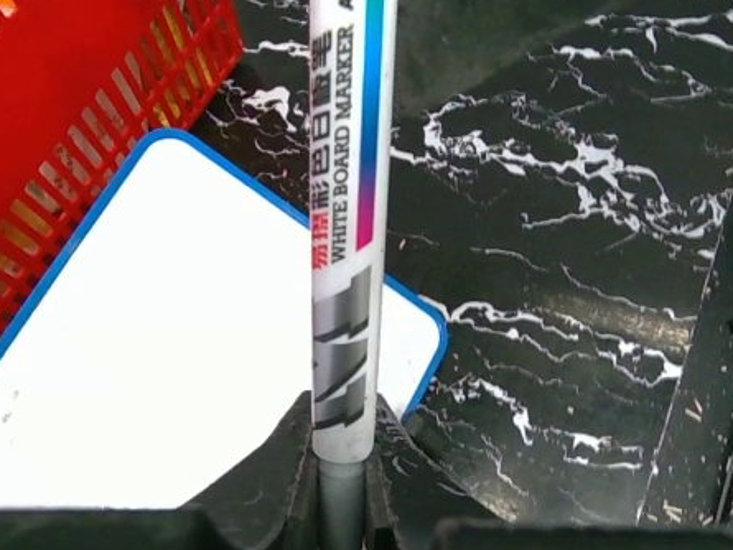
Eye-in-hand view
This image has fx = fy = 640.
Prompt: Given the marker near (348, 252) and the spot at pixel (9, 534), return the one closer to the camera. Answer in a sentence.
Response: Depth-wise, of the marker near (348, 252) and the spot at pixel (9, 534), the nearer is the spot at pixel (9, 534).

Prompt: From this vantage point, how far off is the spot at pixel (38, 333)? No need to be exact. Answer in a sentence.
Response: Measured from the camera, the spot at pixel (38, 333) is 0.30 meters away.

Prompt: How far is the spot at pixel (531, 328) from me, looking through this camera? No need to be exact. Answer in a sentence.
Response: In this image, the depth of the spot at pixel (531, 328) is roughly 0.42 meters.

Prompt: Which is the more faraway one, the spot at pixel (348, 10) or the spot at pixel (715, 516)? Answer in a sentence.
Response: As for the spot at pixel (348, 10) and the spot at pixel (715, 516), the farther away is the spot at pixel (715, 516).

